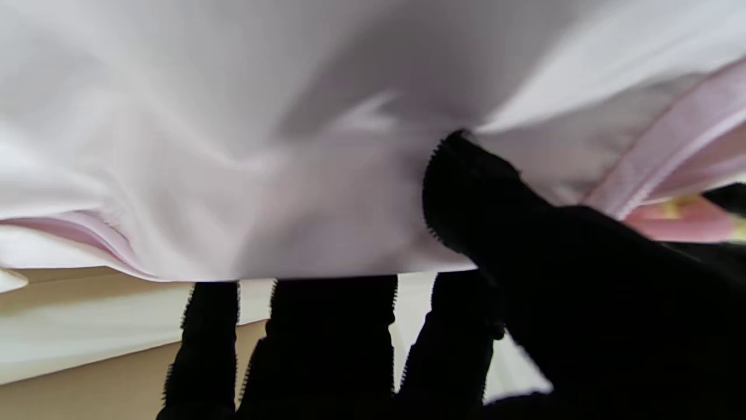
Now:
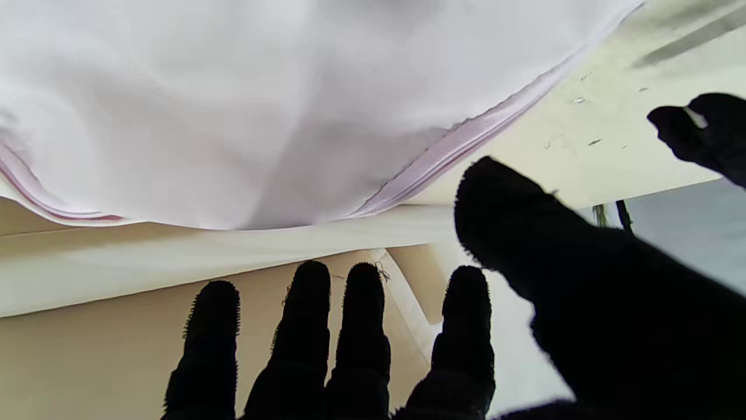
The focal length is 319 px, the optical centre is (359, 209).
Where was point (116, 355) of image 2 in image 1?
out of view
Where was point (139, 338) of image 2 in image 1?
out of view
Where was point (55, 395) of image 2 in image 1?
out of view
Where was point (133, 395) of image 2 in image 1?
out of view
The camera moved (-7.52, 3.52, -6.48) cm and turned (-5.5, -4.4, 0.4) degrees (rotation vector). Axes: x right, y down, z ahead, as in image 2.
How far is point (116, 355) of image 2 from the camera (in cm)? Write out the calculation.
Same point in image 1: out of view, so can't triangulate
Depth by eye ≈ 26.4 cm
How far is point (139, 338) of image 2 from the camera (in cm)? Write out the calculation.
Same point in image 1: out of view, so can't triangulate
Depth by eye ≈ 27.7 cm
